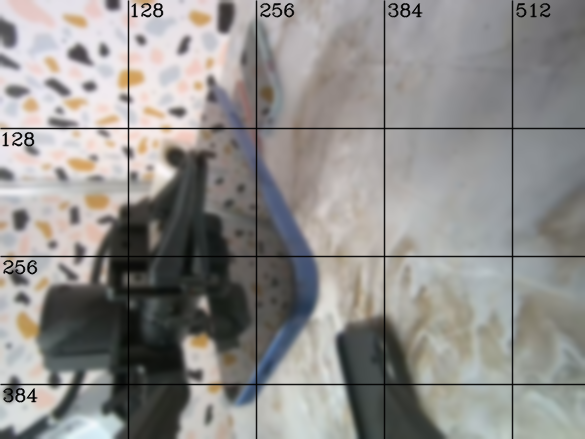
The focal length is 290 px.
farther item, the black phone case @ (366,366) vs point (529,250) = black phone case @ (366,366)
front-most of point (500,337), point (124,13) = point (500,337)
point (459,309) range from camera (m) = 0.171
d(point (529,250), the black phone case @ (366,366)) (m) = 0.152
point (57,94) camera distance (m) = 0.602
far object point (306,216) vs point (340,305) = point (306,216)
